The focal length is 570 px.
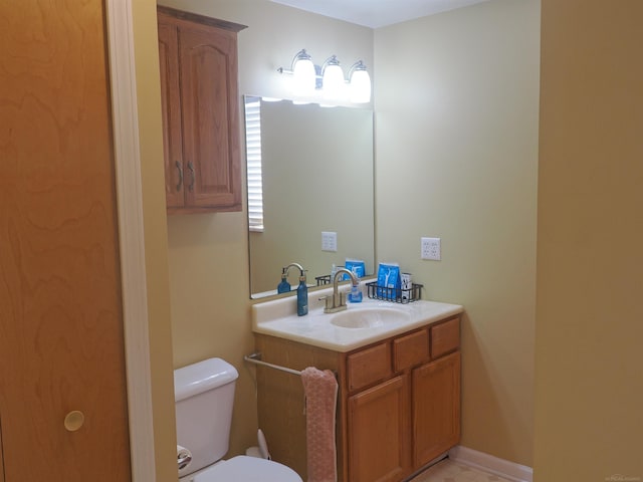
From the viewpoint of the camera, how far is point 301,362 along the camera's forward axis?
2.54m

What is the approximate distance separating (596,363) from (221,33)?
75.1 inches

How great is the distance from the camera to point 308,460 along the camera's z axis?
244 cm

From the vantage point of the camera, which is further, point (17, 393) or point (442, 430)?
point (442, 430)

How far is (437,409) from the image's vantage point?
2.92m

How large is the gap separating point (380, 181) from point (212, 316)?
1.35 meters

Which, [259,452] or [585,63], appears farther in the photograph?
[259,452]

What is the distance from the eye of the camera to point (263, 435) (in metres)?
2.72

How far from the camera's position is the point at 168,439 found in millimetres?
1423

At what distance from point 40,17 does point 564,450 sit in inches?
51.3

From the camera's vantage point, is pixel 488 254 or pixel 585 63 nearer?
pixel 585 63

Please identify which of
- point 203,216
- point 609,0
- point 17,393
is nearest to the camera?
point 609,0

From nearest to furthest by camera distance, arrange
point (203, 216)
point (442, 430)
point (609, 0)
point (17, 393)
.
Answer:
point (609, 0), point (17, 393), point (203, 216), point (442, 430)

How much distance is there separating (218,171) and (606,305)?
5.62 ft

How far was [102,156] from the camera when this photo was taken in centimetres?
126

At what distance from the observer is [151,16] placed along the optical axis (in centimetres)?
135

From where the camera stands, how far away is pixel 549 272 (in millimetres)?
1002

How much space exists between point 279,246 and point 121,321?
5.08ft

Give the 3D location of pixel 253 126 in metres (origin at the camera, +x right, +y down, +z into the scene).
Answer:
(-0.32, -0.55, 2.70)

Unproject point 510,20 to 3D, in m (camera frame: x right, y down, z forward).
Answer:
(0.92, -1.07, 2.74)

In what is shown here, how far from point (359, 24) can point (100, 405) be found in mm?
2572

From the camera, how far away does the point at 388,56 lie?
3230mm

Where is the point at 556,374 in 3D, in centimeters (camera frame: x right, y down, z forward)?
(42, 24, 101)
